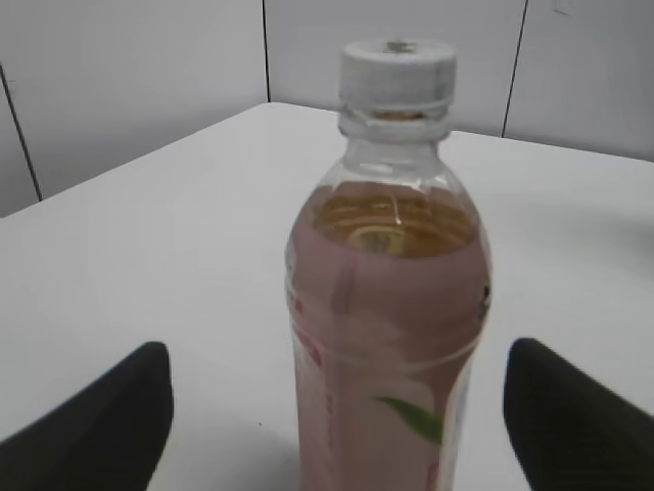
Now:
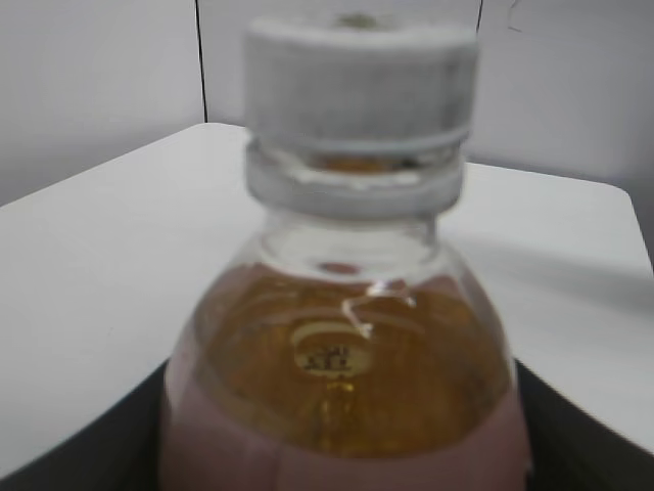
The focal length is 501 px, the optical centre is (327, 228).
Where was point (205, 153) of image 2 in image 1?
[272, 130]
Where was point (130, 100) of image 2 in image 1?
[206, 83]
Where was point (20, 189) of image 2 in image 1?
[118, 160]
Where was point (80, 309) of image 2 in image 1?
[181, 251]
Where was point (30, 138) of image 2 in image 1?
[126, 116]
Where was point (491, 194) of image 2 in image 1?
[533, 168]
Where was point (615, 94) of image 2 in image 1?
out of view
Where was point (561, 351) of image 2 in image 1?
[580, 299]
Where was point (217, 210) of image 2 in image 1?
[283, 178]
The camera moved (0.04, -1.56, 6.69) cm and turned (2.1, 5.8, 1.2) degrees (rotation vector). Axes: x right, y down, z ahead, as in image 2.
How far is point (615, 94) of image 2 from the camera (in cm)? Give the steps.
Same point in image 1: out of view, so can't triangulate
Depth by eye ≈ 55.8 cm
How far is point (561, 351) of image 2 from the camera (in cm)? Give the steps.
Same point in image 1: (580, 299)
Lens distortion: small
Corrected for the turn = (580, 299) rotated by (-2.1, -5.8, -1.2) degrees = (522, 310)
Shift in y = 310 - 351 = -41 px
Pixels from centre = 310 - 228 = 82 px
Depth = (focal length × move down - pixels from centre × move ahead) / shift = (501 × (-1.56) - 82 × 6.69) / (-41) = (-781.56 - 548.58) / (-41) = -1330.14 / (-41) = 32.4 cm
